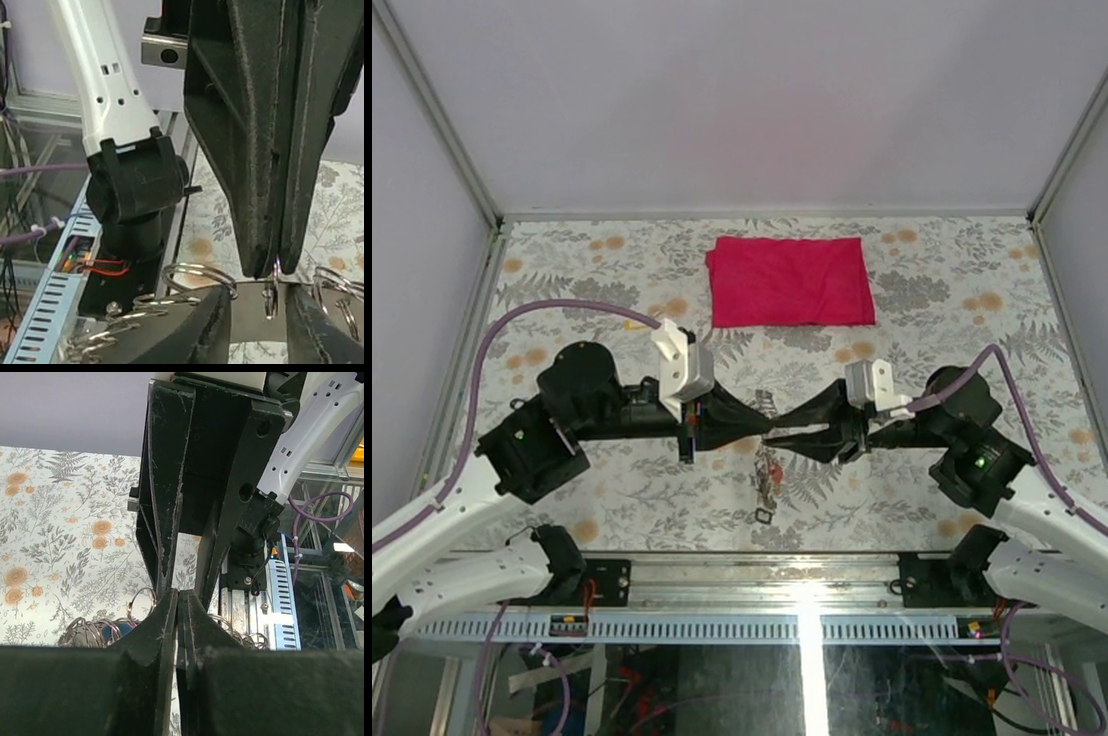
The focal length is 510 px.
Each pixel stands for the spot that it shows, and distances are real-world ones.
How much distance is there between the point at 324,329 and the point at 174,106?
73.0 cm

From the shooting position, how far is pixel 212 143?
0.16 m

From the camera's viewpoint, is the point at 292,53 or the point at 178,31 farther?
the point at 178,31

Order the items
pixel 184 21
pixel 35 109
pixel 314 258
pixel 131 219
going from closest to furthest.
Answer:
pixel 184 21 → pixel 131 219 → pixel 314 258 → pixel 35 109

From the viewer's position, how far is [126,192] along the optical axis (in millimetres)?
465

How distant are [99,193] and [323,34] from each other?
378 millimetres

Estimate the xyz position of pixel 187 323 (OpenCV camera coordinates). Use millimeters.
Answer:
(1, 32, 112)

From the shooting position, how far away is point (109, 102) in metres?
0.47

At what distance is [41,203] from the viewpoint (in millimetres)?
648

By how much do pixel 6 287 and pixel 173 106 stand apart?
0.39m

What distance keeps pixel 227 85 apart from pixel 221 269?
1.425 ft

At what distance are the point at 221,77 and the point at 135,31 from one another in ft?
2.05

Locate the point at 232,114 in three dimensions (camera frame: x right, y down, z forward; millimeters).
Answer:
(15, -19, 147)

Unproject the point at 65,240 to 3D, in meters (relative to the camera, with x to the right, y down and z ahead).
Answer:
(-0.131, 0.067, 0.594)

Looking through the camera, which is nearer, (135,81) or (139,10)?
(135,81)

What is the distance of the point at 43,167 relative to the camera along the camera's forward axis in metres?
0.69

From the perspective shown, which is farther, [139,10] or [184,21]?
[139,10]

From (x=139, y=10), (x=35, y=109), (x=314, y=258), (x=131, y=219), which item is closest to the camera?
(x=131, y=219)

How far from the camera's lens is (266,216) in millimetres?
125

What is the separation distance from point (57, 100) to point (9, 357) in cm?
45.2

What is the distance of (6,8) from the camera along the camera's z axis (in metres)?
0.76

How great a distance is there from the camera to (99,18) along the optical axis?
0.47 meters

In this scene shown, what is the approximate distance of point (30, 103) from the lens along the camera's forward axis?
32.06 inches
